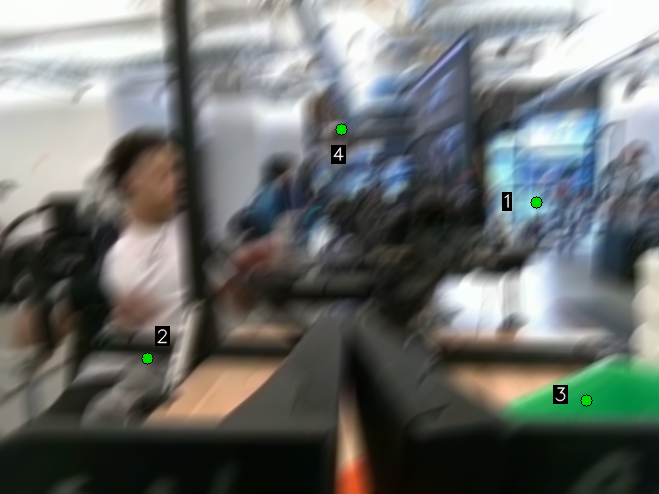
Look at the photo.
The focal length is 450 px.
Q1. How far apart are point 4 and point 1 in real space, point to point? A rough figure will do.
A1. ~2.7 m

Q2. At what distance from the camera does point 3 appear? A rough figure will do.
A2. ~0.2 m

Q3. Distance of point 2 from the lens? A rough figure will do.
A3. ~0.9 m

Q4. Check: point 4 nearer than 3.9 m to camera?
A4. no

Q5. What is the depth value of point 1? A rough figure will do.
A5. ~5.8 m

